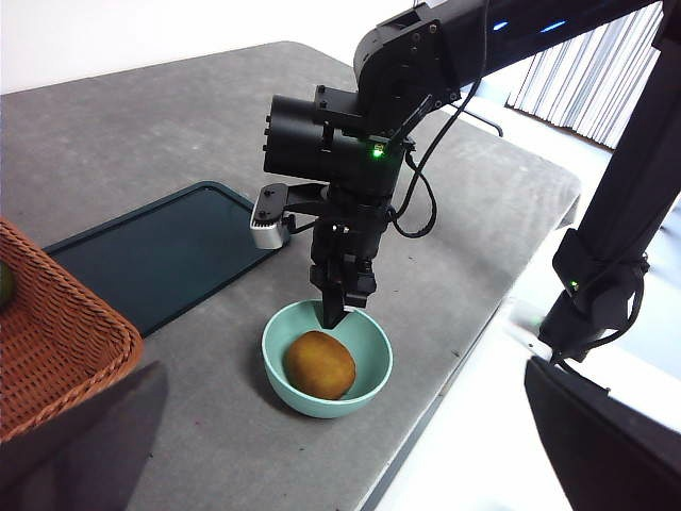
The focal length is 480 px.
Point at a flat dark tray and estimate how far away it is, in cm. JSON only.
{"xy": [161, 257], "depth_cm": 55.3}
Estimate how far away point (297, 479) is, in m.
0.398
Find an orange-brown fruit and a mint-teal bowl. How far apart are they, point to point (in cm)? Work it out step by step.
Orange-brown fruit: at (318, 364), depth ≈ 43.6 cm
Mint-teal bowl: at (270, 366), depth ≈ 41.7 cm
Gap in the image plane ≈ 4.0 cm
Depth gap = 43.6 - 41.7 = 1.9 cm
Total distance = sqrt(gap in the image plane^2 + depth gap^2) = sqrt(4.0^2 + 1.9^2) = 4.4 cm
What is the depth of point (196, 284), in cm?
53.2
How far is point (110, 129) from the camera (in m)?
0.734
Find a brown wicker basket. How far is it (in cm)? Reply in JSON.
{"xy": [52, 341], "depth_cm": 42.9}
